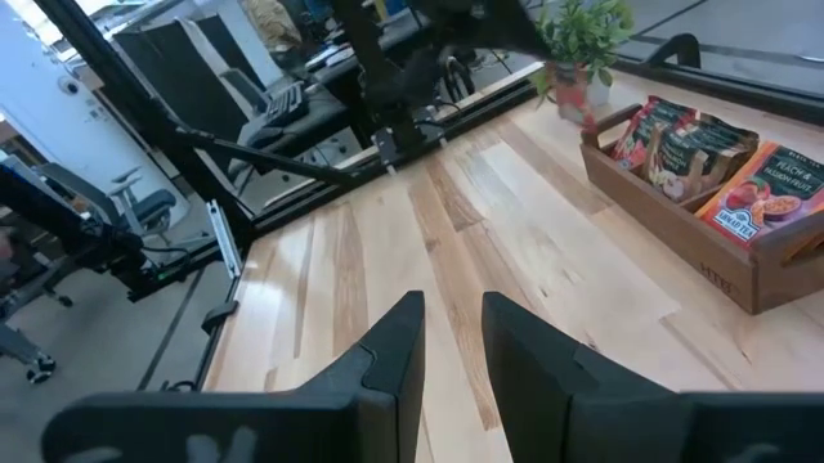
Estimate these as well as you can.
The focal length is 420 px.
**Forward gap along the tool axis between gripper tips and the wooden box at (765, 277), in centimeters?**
15.1 centimeters.

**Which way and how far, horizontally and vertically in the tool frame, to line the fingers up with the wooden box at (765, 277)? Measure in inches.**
Right 8.7 inches and down 2.6 inches.

